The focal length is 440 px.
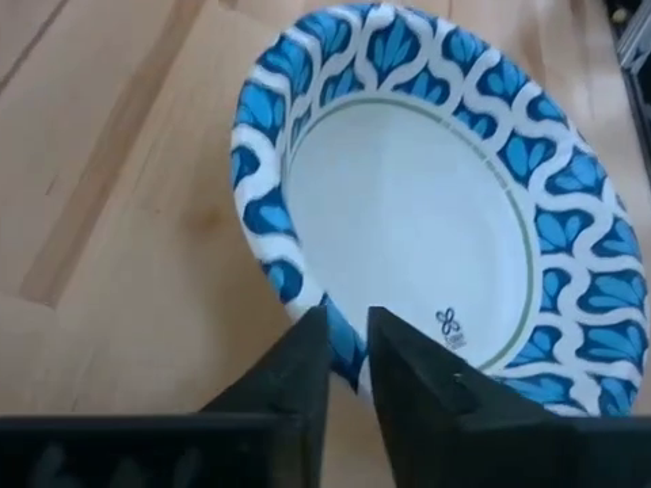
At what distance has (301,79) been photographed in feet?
0.504

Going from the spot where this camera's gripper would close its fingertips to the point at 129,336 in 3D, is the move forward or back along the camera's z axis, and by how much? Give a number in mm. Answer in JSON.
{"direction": "forward", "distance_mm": 22}

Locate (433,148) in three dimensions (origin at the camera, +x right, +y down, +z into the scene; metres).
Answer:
(0.052, -0.046, 0.214)

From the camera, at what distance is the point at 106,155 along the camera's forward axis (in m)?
0.149

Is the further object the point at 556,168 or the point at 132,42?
the point at 556,168

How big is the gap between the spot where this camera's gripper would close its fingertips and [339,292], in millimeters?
57

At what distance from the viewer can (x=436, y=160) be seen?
21.3cm

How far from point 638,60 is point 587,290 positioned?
309mm

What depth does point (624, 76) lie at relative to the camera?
0.380 m

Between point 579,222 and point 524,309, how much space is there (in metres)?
0.048

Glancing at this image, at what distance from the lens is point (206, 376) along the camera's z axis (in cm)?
13.7

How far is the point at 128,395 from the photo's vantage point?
4.94 inches

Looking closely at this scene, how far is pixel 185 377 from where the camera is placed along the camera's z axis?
134 mm

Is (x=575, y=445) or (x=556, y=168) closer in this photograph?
(x=575, y=445)

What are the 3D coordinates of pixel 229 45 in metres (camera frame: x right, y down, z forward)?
(-0.042, -0.088, 0.192)

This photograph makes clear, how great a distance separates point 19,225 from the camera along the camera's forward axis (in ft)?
0.422

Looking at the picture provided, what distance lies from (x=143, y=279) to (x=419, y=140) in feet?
0.461

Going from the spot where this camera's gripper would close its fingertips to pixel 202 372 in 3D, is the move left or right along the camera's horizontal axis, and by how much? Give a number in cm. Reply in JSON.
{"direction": "left", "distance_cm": 4.5}

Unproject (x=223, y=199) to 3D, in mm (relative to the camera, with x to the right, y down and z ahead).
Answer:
(-38, -16, 163)

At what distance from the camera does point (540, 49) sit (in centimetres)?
33.0

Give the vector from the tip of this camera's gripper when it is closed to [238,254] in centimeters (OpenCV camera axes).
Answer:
(-3.8, -1.6, 4.8)

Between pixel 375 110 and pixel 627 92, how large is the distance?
0.950 feet

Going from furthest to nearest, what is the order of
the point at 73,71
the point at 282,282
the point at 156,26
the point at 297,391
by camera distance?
1. the point at 156,26
2. the point at 73,71
3. the point at 282,282
4. the point at 297,391

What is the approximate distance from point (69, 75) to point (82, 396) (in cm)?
11.1

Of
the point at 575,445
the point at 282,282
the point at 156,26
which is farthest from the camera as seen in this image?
the point at 156,26

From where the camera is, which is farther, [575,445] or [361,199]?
[361,199]
